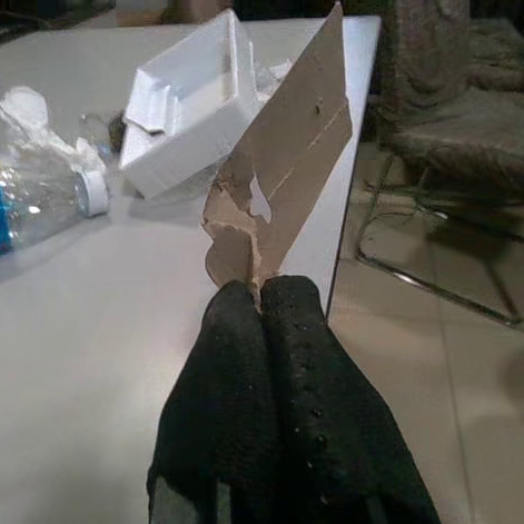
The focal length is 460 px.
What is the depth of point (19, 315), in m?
0.248
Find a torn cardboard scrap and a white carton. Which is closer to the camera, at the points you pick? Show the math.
Torn cardboard scrap: at (290, 147), depth ≈ 12.8 cm
White carton: at (191, 106), depth ≈ 37.4 cm
Compare the depths: 12.8 < 37.4
Answer: torn cardboard scrap
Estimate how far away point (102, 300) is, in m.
0.249
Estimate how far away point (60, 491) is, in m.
0.169
